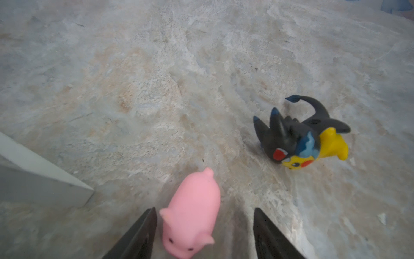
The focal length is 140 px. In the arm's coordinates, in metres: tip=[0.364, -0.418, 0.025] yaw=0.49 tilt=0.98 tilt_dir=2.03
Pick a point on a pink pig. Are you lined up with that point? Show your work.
Pink pig: pixel (192, 212)
Spot straight below the gripper: (204, 213)
Offset right in the image ≈ -0.008 m
Offset up in the image ≈ 0.000 m
Image right, in the arm's axes = (cos(yaw), sin(yaw)) = (cos(0.49), sin(0.49)) = (0.882, 0.471)
Image up, in the arm's axes = (-sin(yaw), cos(yaw)) = (-0.471, 0.882)
Move = offset right × image right + offset up × image up = -0.008 × (0.882, 0.471) + 0.000 × (-0.471, 0.882) = (-0.007, -0.004) m
New position = tip + move = (0.364, -0.418) + (-0.007, -0.004) = (0.357, -0.422) m
Length of the move = √((-0.007)² + (-0.004)²) = 0.008 m
Lined up (within 0.02 m)? 0.008 < 0.02, so yes
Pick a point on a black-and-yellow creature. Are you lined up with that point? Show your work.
Black-and-yellow creature: pixel (302, 138)
Spot straight below the gripper: (204, 213)
Offset right in the image ≈ 0.061 m
Offset up in the image ≈ 0.039 m
Image right, in the arm's axes = (cos(yaw), sin(yaw)) = (cos(0.49), sin(0.49)) = (0.882, 0.471)
Image up, in the arm's axes = (-sin(yaw), cos(yaw)) = (-0.471, 0.882)
Move = offset right × image right + offset up × image up = 0.061 × (0.882, 0.471) + 0.039 × (-0.471, 0.882) = (0.035, 0.063) m
New position = tip + move = (0.364, -0.418) + (0.035, 0.063) = (0.399, -0.355) m
Length of the move = √(0.035² + 0.063²) = 0.072 m
Lined up (within 0.02 m)? 0.072 ≥ 0.02, so no
